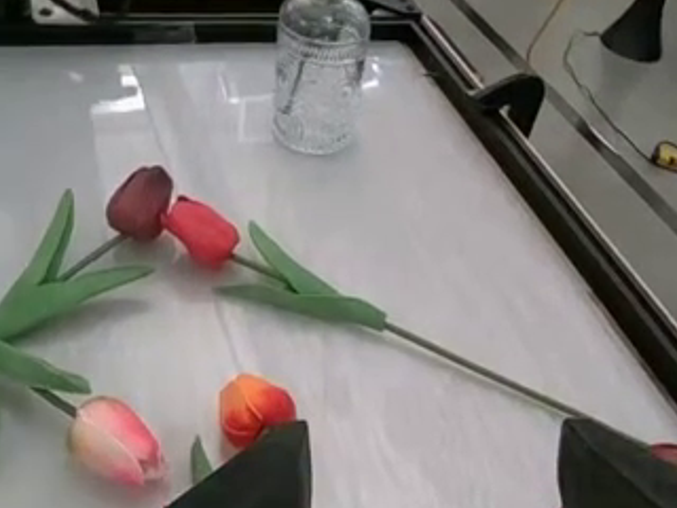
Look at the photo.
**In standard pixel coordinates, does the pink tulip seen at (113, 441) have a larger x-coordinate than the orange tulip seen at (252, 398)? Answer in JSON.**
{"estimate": "no"}

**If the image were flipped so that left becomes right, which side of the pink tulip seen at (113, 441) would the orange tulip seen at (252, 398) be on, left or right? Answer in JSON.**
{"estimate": "left"}

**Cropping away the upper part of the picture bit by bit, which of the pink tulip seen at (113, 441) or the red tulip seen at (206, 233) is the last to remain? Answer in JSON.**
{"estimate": "the pink tulip"}

